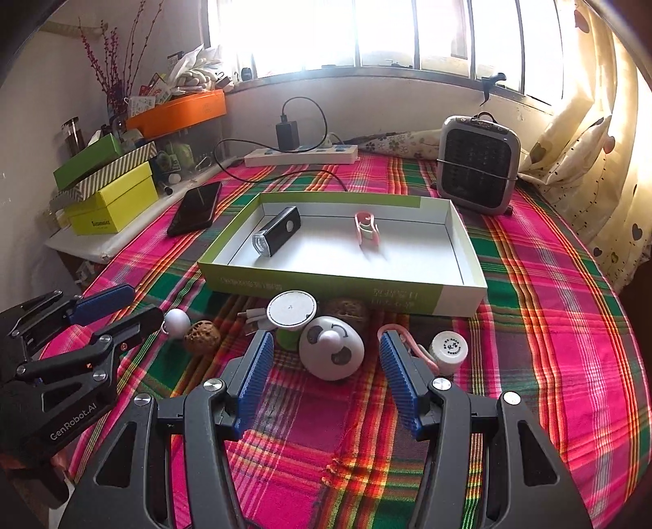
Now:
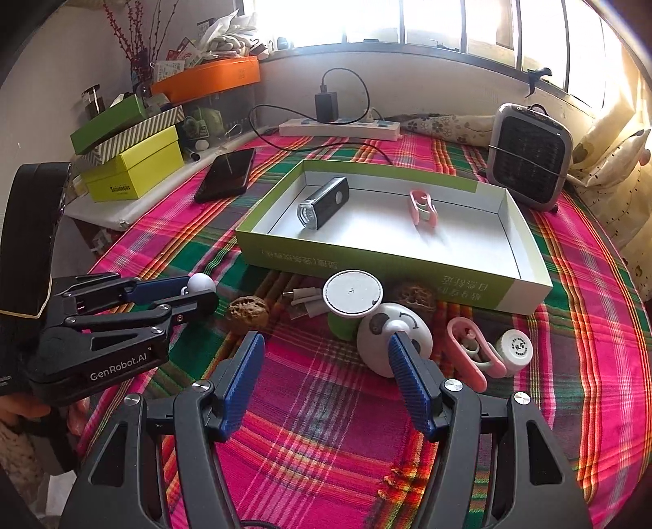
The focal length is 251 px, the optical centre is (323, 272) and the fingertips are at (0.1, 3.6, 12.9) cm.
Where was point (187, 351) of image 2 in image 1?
[167, 366]
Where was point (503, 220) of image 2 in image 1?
[449, 230]
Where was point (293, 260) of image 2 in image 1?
[246, 285]
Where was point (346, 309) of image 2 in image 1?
[285, 322]
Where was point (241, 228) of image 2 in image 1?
[203, 260]
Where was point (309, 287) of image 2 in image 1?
[260, 308]
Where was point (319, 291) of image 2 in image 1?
[266, 310]
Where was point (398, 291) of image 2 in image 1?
[331, 305]
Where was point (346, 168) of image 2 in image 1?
[299, 198]
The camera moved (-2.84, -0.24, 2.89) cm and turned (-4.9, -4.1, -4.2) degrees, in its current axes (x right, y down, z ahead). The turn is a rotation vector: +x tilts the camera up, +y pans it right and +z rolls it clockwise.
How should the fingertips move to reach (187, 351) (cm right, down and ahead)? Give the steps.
In image 1: (167, 366)
Lens distortion: too large to triangulate
Estimated depth ≈ 15.1 cm
Right of the camera ≈ -9.6 cm
Down from the camera ≈ 5.5 cm
Offset = (right, down, depth) - fingertips = (-9.6, 5.5, 15.1) - (0.1, 3.6, 12.9) = (-9.7, 1.9, 2.2) cm
Would the fingertips close on that exact spot? no
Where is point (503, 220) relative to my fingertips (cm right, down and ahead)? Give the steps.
In image 1: (449, 230)
Lens distortion: too large to triangulate
Estimated depth ≈ 21.9 cm
Right of the camera ≈ 19.6 cm
Down from the camera ≈ -5.8 cm
Offset = (right, down, depth) - fingertips = (19.6, -5.8, 21.9) - (0.1, 3.6, 12.9) = (19.5, -9.4, 9.0) cm
Would the fingertips close on that exact spot? no
